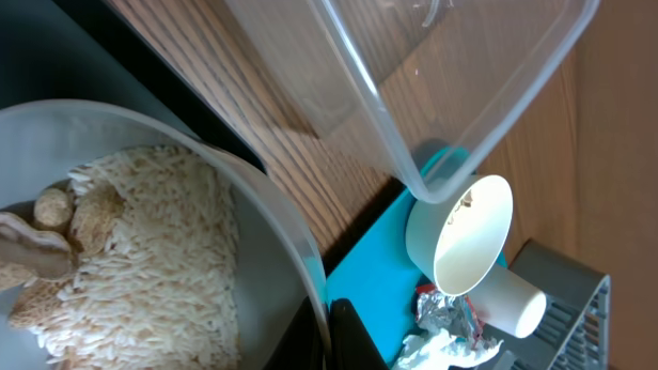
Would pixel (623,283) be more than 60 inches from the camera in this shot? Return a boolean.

false

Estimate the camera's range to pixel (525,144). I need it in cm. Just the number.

43.4

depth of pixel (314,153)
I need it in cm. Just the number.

24.7

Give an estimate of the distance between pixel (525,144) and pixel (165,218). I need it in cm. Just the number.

44.5

